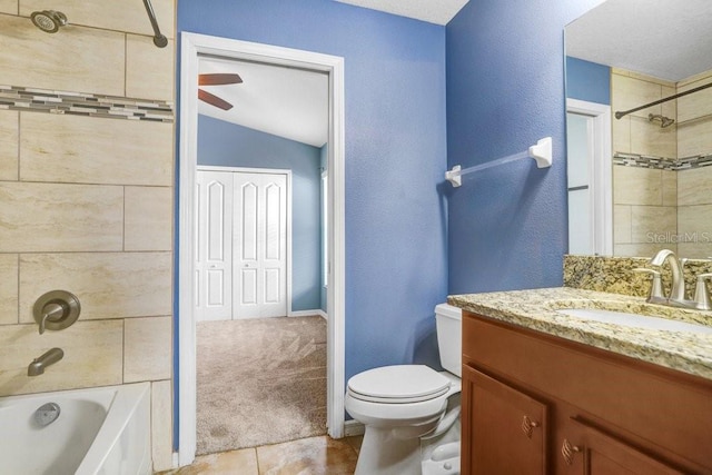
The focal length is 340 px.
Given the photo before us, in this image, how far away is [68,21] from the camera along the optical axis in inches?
59.6

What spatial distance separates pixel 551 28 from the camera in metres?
1.48

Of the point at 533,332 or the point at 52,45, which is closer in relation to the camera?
the point at 533,332

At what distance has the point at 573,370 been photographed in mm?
775

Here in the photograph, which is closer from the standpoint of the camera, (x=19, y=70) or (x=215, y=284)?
(x=19, y=70)

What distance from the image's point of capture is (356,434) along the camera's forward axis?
1917 millimetres

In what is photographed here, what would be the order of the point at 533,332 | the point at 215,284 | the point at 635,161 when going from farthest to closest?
1. the point at 215,284
2. the point at 635,161
3. the point at 533,332

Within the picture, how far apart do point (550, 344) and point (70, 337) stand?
1.87 m

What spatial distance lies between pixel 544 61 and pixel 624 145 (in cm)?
56

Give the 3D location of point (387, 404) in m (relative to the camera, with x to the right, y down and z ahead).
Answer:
(0.13, 0.68, 1.40)

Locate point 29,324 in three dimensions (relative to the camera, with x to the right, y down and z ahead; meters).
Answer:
(-1.41, 0.37, 1.47)

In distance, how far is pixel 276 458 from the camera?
1705mm

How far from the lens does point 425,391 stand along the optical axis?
144 centimetres

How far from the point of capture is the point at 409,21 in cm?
208

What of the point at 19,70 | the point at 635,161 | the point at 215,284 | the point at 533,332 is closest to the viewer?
the point at 533,332

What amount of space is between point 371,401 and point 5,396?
5.06 ft

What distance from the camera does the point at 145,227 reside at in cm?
160

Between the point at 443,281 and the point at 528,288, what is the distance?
61cm

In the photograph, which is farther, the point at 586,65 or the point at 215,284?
the point at 215,284

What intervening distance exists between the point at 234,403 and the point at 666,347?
233 centimetres

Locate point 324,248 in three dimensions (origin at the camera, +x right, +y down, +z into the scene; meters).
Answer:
(-0.47, 0.17, 5.09)

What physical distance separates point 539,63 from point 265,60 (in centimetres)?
135

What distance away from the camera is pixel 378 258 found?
78.8 inches
